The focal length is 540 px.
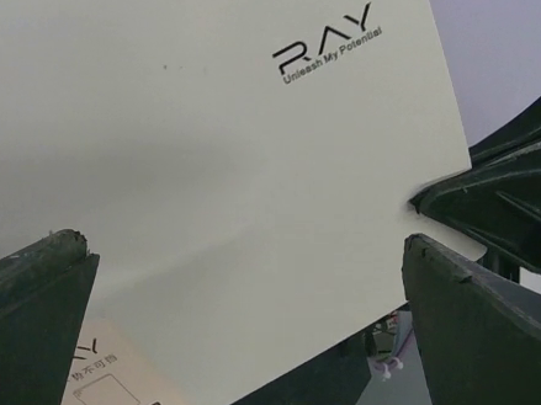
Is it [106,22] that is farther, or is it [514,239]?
[514,239]

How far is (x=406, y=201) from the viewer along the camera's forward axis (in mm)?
241

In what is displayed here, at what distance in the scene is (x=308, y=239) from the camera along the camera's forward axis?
23.3cm

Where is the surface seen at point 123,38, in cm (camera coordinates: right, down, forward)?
(-4.6, -5.1, 16.4)

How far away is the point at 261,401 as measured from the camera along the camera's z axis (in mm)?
423

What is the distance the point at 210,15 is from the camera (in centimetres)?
17.0

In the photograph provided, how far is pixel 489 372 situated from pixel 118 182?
136 millimetres

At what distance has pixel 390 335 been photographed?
2.021ft

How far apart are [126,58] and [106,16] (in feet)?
0.046

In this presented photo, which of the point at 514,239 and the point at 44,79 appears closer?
the point at 44,79

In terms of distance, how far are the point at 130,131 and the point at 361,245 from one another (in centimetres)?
11.9

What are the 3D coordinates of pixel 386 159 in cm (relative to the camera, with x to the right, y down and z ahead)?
(4.9, -1.8, 22.5)

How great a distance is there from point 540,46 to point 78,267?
0.702 metres

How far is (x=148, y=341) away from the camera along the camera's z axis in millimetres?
229

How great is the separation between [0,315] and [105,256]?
0.104 m

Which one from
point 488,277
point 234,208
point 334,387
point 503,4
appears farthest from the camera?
point 503,4

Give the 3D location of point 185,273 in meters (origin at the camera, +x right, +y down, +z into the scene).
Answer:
(-0.035, 0.029, 0.218)

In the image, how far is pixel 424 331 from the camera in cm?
13.1

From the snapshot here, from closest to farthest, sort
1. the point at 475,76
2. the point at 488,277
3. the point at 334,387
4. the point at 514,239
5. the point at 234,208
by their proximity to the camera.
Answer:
the point at 488,277
the point at 234,208
the point at 514,239
the point at 334,387
the point at 475,76

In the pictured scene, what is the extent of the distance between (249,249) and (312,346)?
7.3cm

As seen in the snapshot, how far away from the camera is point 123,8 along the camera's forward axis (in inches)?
6.30

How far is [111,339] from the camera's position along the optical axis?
0.727 ft

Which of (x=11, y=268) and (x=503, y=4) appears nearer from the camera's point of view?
(x=11, y=268)
